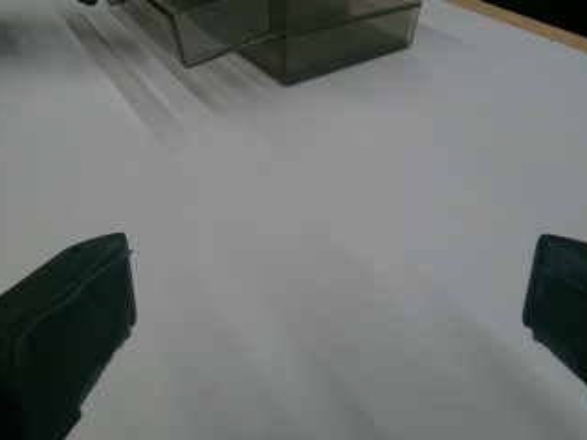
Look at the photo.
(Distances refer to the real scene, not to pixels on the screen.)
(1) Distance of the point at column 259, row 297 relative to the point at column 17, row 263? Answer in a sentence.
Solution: The direct distance between the point at column 17, row 263 and the point at column 259, row 297 works out to 10.7 cm.
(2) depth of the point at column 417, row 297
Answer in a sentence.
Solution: The point at column 417, row 297 is at a depth of 16.7 cm.
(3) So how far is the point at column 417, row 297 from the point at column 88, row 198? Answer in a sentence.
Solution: Measured in 3D, the distance from the point at column 417, row 297 to the point at column 88, row 198 is 16.5 cm.
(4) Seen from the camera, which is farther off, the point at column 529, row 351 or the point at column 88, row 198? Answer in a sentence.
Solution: Comparing the point at column 529, row 351 with the point at column 88, row 198, the object at greater depth is the point at column 88, row 198.
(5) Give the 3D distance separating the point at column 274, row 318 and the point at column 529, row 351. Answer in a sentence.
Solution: The estimated distance from the point at column 529, row 351 to the point at column 274, row 318 is 9.9 cm.
